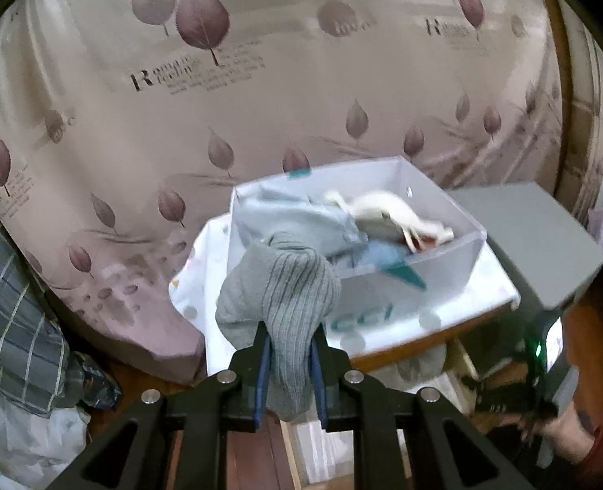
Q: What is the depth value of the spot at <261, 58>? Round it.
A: roughly 35 centimeters
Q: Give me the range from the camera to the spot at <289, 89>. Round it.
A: roughly 41 centimeters
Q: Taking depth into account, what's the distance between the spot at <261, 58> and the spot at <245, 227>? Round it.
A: roughly 31 centimeters
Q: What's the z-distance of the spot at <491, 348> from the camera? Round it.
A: roughly 43 centimeters
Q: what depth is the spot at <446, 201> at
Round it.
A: roughly 29 centimeters
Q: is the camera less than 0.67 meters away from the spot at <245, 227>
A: yep
